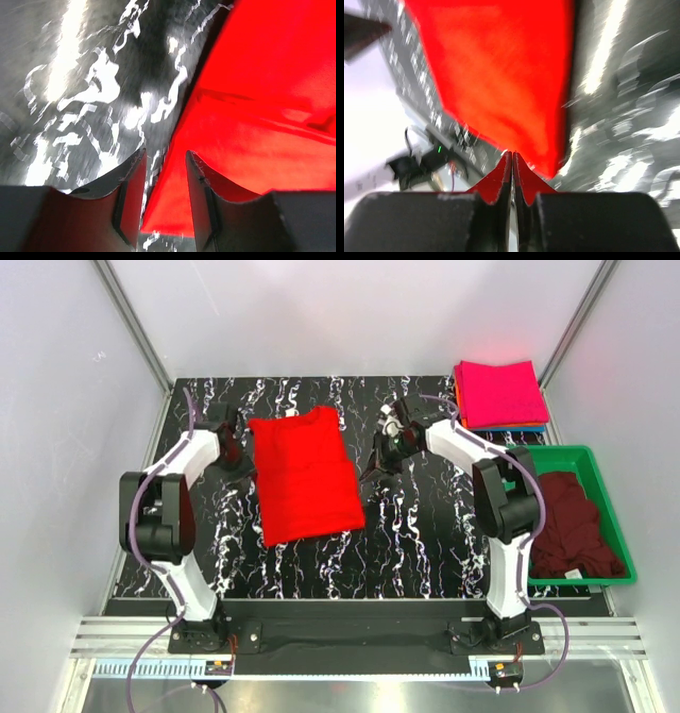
| the red t-shirt at (501, 68) range from camera | 0.207 metres |
| the red t-shirt at (501, 68) distance from the point at (461, 74) | 0.090 metres |
| depth reading for the point at (461, 74) | 0.274 metres |
| camera distance the point at (540, 47) minus the point at (616, 24) | 0.033 metres |
| distance the point at (540, 47) to the point at (614, 141) | 0.099 metres |
| distance camera to the point at (665, 95) | 0.127 metres |
| distance from camera to the point at (614, 141) | 0.172 metres |
| the point at (510, 167) to the point at (627, 131) straight line | 0.105 metres |
